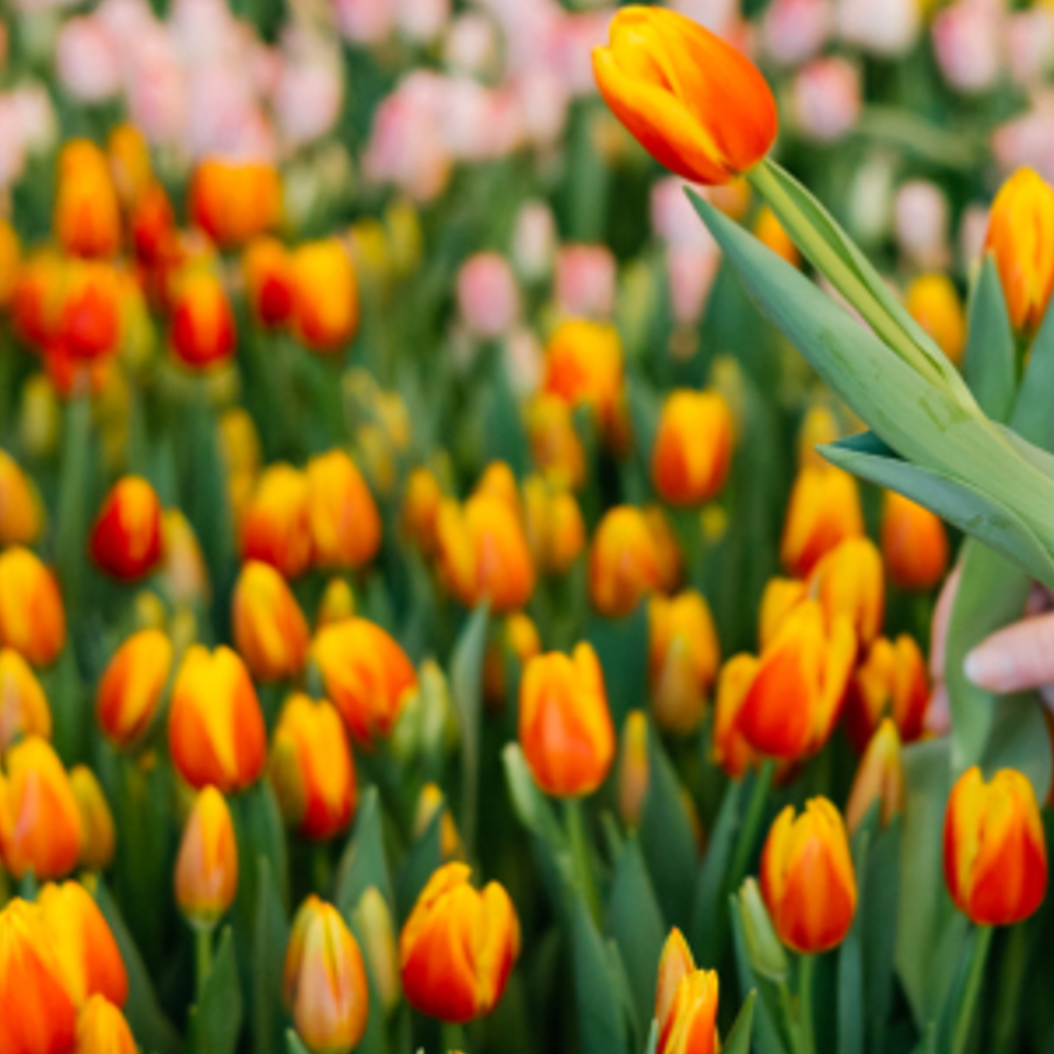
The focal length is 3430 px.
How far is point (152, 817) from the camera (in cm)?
136.4
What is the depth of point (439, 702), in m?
1.375
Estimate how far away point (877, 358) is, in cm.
106.6
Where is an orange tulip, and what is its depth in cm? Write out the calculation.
Location: (684, 96)
Opposite edges: (611, 29), (761, 159)
Apparent size = sqrt((761 - 611)^2 + (159 - 29)^2) = 198 px
True size ≈ 6.1 cm
Distance = focal length * true size / apparent size = 3430 * 6.1 / 198 = 105.7 cm
